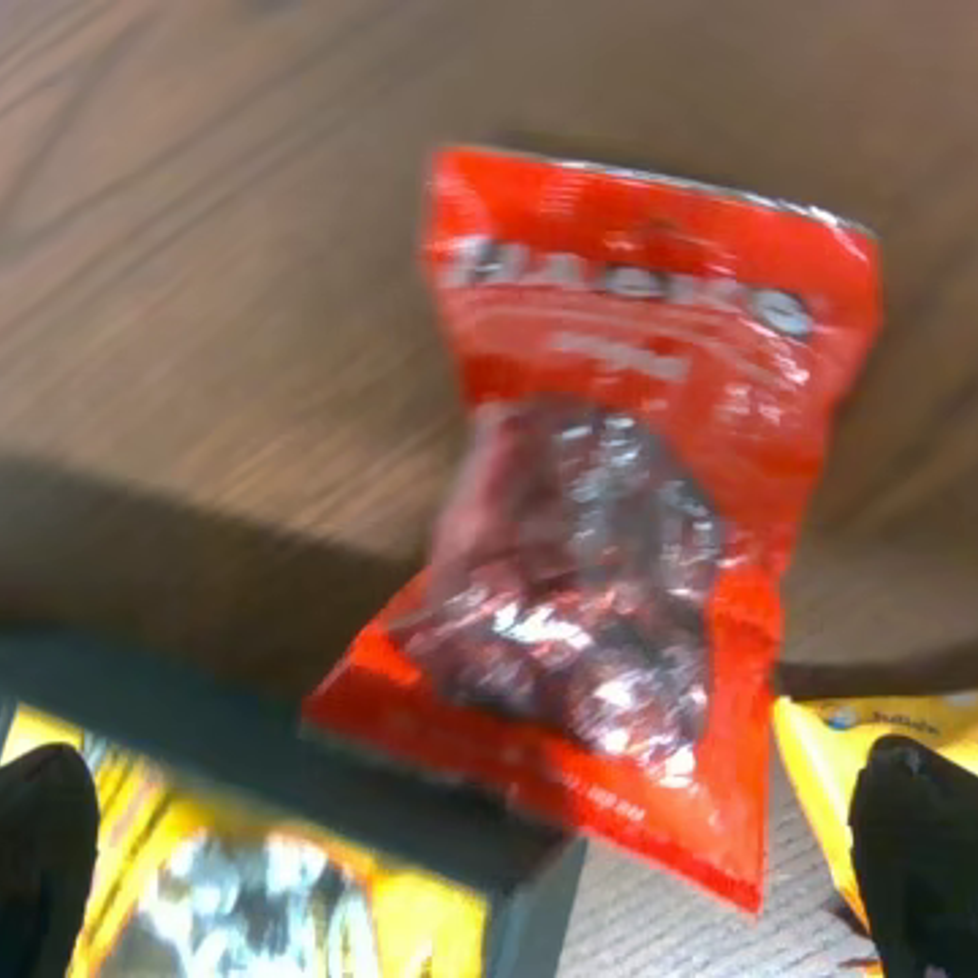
### If the red packet at pixel (658, 302) were pushed to the left in the image, would it end up nearer the photo's centre?
Options: yes | no
yes

### If the red packet at pixel (658, 302) slid sideways at a constant speed, which way, left or right, would get it out of the photo later?
Options: left | right
left

